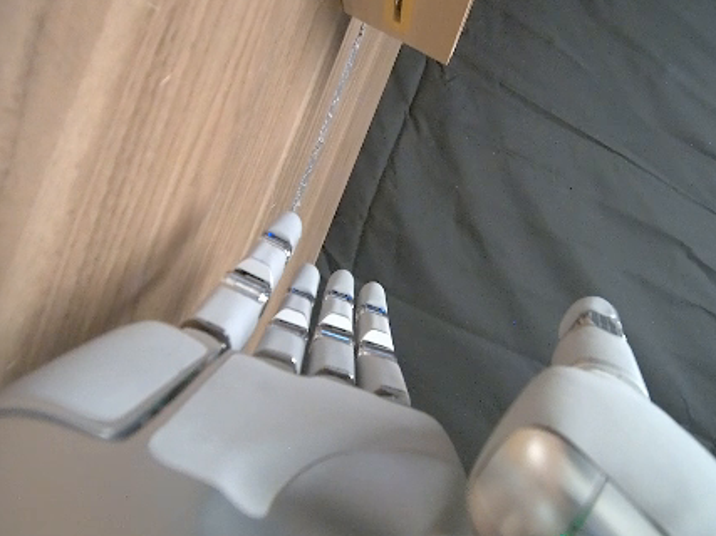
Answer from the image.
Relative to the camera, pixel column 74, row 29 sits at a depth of 10.4 centimetres.
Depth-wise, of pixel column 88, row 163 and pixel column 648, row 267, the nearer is pixel column 88, row 163.
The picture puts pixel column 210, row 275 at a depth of 24.4 centimetres.
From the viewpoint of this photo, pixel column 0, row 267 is 10.8 centimetres away.
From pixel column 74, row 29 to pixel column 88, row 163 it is 3.5 centimetres.
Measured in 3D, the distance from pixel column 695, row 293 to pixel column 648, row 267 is 10.7 centimetres.
